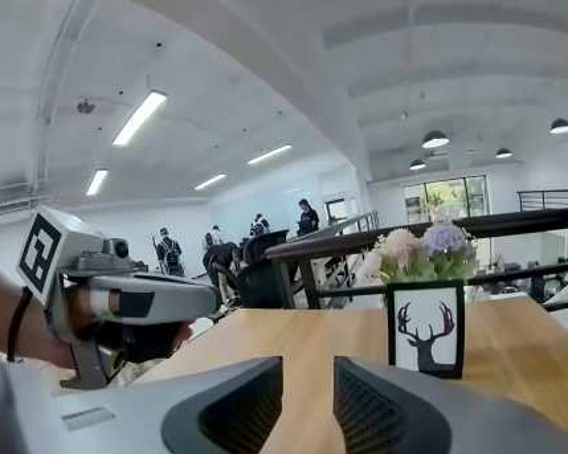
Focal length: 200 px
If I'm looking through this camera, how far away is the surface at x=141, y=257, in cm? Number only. 504.3
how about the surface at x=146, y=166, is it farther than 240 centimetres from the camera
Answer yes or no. yes
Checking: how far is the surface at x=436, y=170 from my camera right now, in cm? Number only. 508.5
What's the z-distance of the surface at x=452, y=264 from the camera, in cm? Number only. 28.6
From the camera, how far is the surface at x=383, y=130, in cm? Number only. 459.3
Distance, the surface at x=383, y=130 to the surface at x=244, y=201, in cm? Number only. 454.1
